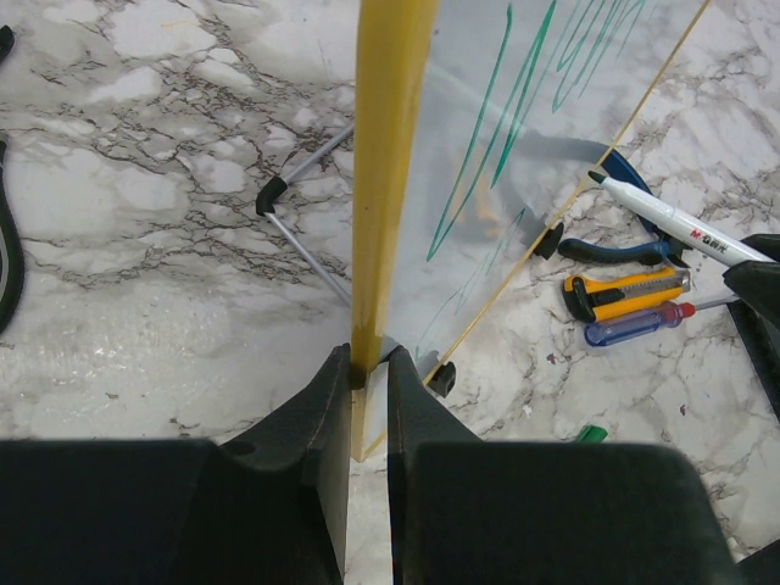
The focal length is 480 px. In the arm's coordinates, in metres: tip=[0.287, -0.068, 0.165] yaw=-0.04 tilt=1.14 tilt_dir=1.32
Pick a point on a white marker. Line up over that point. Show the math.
White marker: at (673, 219)
Going straight down, the gripper lands at: (282, 380)
Gap right in the image ≈ 0.116 m
Gap up in the image ≈ 0.055 m
Image right, in the arm's axes = (cos(yaw), sin(yaw)) = (cos(-0.04), sin(-0.04)) = (0.999, -0.040)
Image up, in the arm's axes = (-sin(yaw), cos(yaw)) = (0.040, 0.999)
Move = gap right × image right + gap up × image up = 0.116 × (0.999, -0.040) + 0.055 × (0.040, 0.999) = (0.118, 0.050) m
Goal = tip + move = (0.287, -0.068) + (0.118, 0.050) = (0.405, -0.018) m
Length of the move = √(0.118² + 0.050²) = 0.128 m
Lined up already (within 0.02 m)? 0.128 ≥ 0.02, so no
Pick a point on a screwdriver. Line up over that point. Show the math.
Screwdriver: at (638, 323)
Going straight down, the gripper lands at: (282, 380)
Gap right in the image ≈ 0.286 m
Gap up in the image ≈ 0.049 m
Image right, in the arm's axes = (cos(yaw), sin(yaw)) = (cos(-0.04), sin(-0.04)) = (0.999, -0.040)
Image up, in the arm's axes = (-sin(yaw), cos(yaw)) = (0.040, 0.999)
Move = gap right × image right + gap up × image up = 0.286 × (0.999, -0.040) + 0.049 × (0.040, 0.999) = (0.288, 0.038) m
Goal = tip + move = (0.287, -0.068) + (0.288, 0.038) = (0.575, -0.030) m
Length of the move = √(0.288² + 0.038²) = 0.290 m
Lined up already (within 0.02 m)? 0.290 ≥ 0.02, so no
